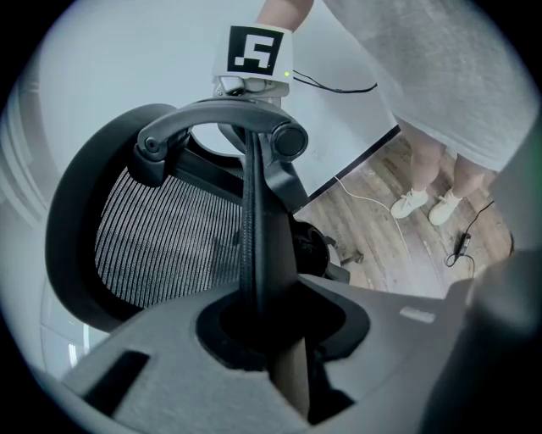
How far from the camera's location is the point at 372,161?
2.720ft

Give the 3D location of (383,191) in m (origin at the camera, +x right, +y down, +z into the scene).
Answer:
(0.792, -0.179, 0.739)

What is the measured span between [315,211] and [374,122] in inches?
35.19

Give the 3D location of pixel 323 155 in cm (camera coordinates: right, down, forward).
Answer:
(37.7, -44.5, 84.9)

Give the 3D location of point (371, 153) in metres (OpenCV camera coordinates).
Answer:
(0.809, -0.511, 0.832)

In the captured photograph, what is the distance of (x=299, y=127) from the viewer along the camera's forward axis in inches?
3.38

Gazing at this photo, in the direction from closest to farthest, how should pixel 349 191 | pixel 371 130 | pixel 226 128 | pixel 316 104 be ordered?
pixel 226 128 < pixel 316 104 < pixel 371 130 < pixel 349 191

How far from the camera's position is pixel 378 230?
2.372ft

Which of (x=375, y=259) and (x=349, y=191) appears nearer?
(x=375, y=259)

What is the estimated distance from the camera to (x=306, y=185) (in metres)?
1.075

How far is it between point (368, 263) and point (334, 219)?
0.440 m

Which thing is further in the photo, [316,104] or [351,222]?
[351,222]

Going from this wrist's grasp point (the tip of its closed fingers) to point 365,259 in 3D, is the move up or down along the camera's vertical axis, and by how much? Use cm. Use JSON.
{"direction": "down", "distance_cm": 24.9}

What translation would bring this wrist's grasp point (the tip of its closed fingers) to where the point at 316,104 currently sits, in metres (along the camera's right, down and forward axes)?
(0.243, -0.693, 0.463)

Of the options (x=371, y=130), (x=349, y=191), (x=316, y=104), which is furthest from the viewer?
(x=349, y=191)

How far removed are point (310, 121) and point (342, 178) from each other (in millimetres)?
598

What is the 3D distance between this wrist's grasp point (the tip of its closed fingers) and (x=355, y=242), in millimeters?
953

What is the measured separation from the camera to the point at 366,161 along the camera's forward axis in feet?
2.860

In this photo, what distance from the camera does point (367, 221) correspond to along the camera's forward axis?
2.625ft

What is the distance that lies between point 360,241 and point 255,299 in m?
0.987

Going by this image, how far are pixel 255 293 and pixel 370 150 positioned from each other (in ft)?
4.026

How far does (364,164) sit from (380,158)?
0.142 m

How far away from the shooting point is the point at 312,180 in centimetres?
104.0

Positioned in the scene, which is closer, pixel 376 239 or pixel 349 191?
pixel 376 239

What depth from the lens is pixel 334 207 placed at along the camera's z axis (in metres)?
1.053

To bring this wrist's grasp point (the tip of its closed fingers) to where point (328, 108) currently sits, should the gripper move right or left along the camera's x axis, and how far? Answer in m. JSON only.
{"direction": "right", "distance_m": 0.322}

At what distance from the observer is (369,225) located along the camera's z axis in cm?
78.0
